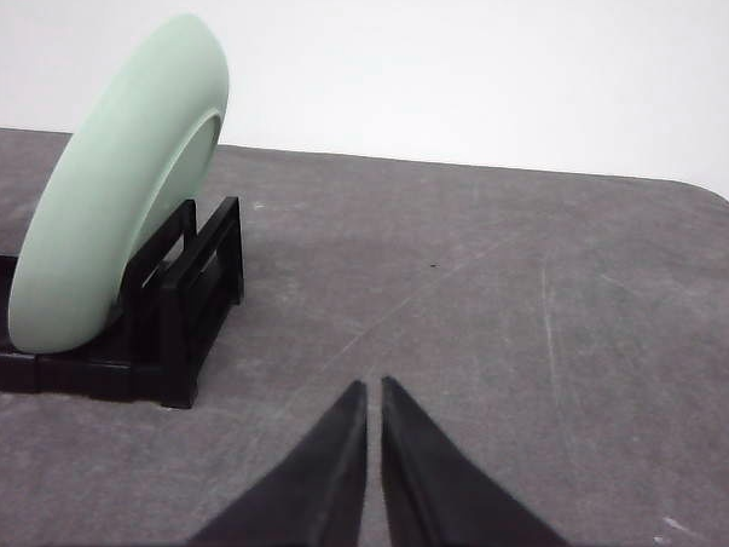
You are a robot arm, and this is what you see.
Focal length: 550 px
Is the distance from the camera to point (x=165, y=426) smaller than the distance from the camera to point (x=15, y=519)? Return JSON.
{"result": false}
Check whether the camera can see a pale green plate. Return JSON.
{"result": true}
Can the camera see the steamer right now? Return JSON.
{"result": false}
